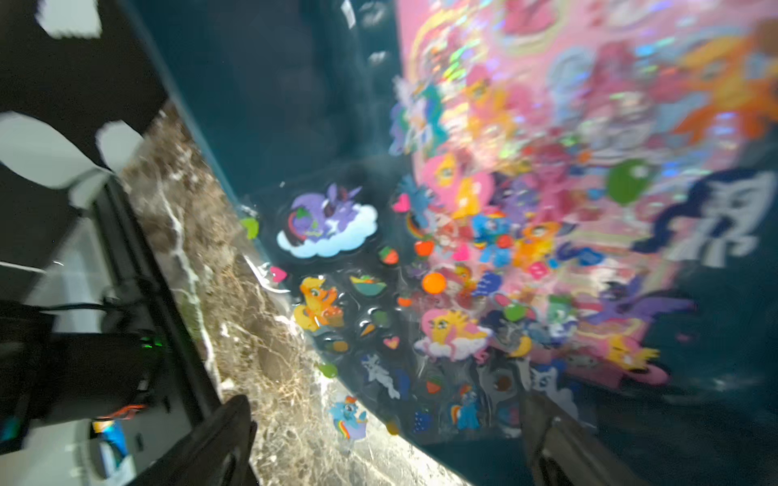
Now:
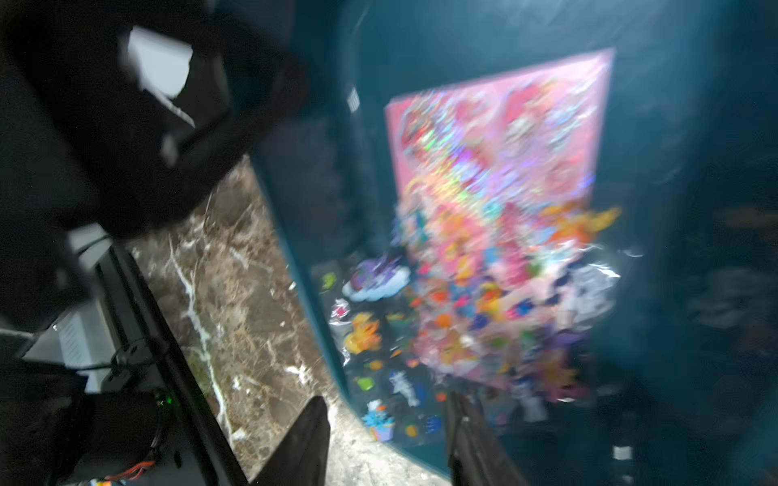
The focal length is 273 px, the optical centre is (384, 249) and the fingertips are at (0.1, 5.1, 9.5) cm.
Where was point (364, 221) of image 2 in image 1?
[351, 116]
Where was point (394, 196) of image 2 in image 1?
[397, 62]
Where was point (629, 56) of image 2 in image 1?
out of view
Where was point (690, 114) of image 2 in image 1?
out of view
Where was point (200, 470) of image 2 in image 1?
[188, 417]
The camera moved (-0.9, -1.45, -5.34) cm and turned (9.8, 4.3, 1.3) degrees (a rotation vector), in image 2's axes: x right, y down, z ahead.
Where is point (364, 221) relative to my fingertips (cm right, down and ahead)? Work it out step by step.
In image 1: (351, 116)
Lens distortion: small
Corrected for the turn = (351, 116) rotated by (-9.8, -4.3, -1.3) degrees = (330, 170)
Shift in y = 170 - 221 = -51 px
Pixels from centre = 170 - 249 = -79 px
Depth = (focal length * move down - pixels from centre * move ahead) / shift = (273 * (-1.45) - (-79) * (-5.34)) / (-51) = (-395.85 - 421.86) / (-51) = -817.71 / (-51) = 16.0 cm
Right of the camera = (x - centre x) * depth / focal length = (364 - 384) * 16.0 / 273 = -1.2 cm
Down from the camera = (y - centre y) * depth / focal length = (221 - 249) * 16.0 / 273 = -1.6 cm
Offset = (right, down, depth) - fingertips = (-1.2, -1.6, 16.0) - (0.1, 5.1, 9.5) = (-1.3, -6.7, 6.5) cm
Between the fingers? no
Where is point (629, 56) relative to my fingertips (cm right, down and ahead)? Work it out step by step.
In image 1: out of view, so can't triangulate
Depth by eye ≈ 10.3 cm
Right of the camera ≈ 9.3 cm
Down from the camera ≈ -6.8 cm
Offset = (right, down, depth) - fingertips = (9.3, -6.8, 10.3) - (0.1, 5.1, 9.5) = (9.2, -11.9, 0.8) cm
Between the fingers? no
